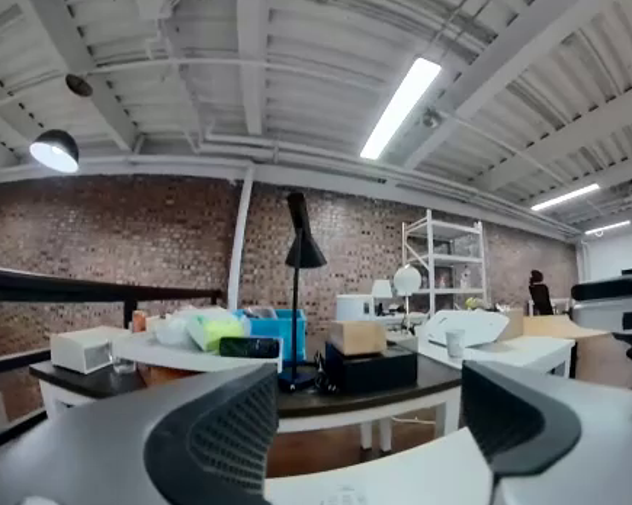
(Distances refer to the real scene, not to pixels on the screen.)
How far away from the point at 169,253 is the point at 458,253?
157.84 inches

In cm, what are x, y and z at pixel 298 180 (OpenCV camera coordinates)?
(-24.6, -93.8, 286.5)

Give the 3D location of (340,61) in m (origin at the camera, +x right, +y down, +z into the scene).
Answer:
(0.126, -1.698, 1.609)

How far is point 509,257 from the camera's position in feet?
10.618

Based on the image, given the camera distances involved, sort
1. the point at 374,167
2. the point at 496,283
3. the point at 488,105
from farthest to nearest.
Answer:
1. the point at 496,283
2. the point at 374,167
3. the point at 488,105

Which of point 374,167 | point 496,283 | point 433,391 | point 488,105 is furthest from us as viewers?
point 496,283

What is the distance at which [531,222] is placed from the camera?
3.508 metres

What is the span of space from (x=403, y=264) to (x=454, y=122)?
185.3 centimetres

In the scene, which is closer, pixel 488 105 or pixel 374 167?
pixel 488 105

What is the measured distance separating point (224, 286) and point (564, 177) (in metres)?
5.447

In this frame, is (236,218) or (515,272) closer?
(236,218)

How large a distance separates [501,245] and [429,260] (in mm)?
2495

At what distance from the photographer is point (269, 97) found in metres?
2.134

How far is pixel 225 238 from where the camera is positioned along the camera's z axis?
8.673ft

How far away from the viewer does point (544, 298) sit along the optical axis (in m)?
1.748

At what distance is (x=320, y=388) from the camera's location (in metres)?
0.475

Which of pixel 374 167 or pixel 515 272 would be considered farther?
pixel 515 272

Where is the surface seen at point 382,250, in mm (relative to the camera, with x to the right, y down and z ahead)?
(888, -32, 2845)

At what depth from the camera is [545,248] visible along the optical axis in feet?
11.387

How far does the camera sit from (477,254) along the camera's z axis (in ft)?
9.364

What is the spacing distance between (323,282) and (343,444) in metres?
1.768

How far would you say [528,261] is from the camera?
3.308 meters

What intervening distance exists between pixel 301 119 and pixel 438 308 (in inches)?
121.67
